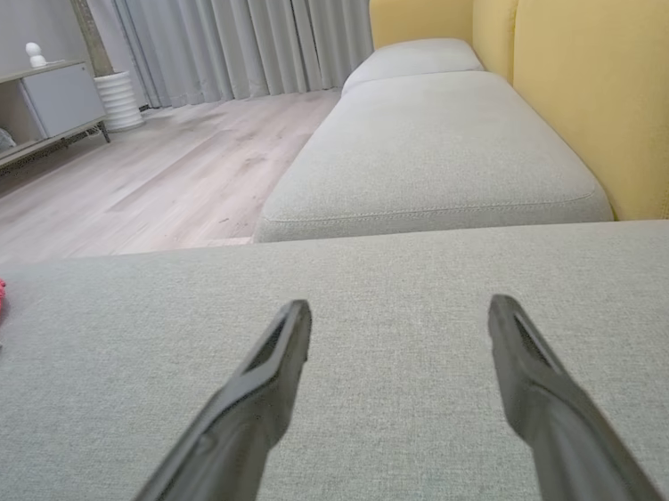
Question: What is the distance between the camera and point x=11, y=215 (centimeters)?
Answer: Its depth is about 211 centimeters.

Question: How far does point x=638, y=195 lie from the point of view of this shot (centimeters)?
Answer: Around 59 centimeters.

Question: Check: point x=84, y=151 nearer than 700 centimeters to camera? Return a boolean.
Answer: True

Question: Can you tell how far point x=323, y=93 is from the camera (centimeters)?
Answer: Estimated at 361 centimeters.

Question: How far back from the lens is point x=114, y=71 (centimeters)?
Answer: Around 349 centimeters.

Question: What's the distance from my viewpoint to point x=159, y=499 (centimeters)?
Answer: 6 centimeters or so.

